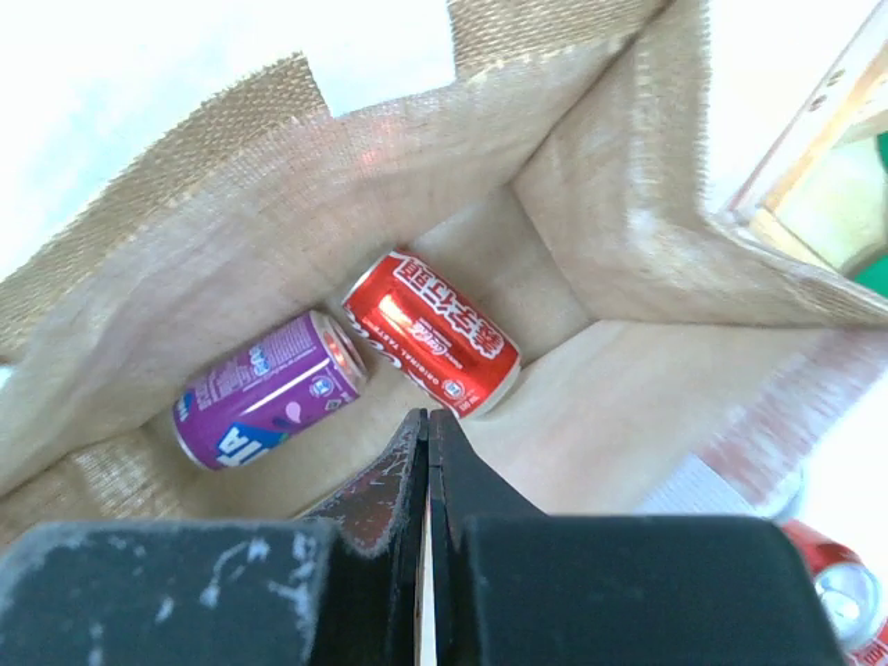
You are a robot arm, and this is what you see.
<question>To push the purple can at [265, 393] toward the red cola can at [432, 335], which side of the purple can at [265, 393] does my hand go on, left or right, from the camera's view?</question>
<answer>left</answer>
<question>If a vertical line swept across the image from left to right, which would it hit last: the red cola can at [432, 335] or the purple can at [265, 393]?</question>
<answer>the red cola can</answer>
